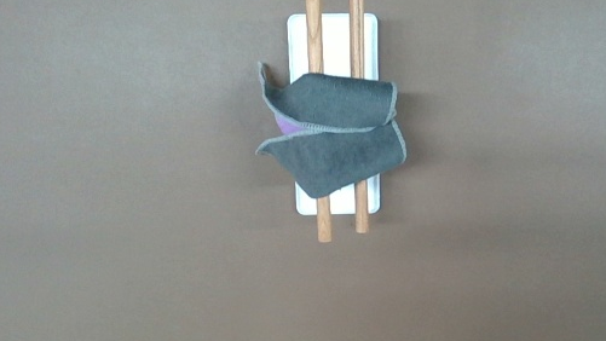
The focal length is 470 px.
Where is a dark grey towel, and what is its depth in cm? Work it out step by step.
Position in the image: (340, 139)
Opposite edges: (282, 130), (400, 135)
Apparent span = sqrt((400 - 282)^2 + (135 - 130)^2) = 118 px
Actual span: about 12.3 cm
Depth = focal length * actual span / apparent span = 470 * 12.3 / 118 = 49.0 cm
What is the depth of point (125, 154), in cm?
57.6
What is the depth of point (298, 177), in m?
0.488
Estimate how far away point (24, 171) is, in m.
0.574
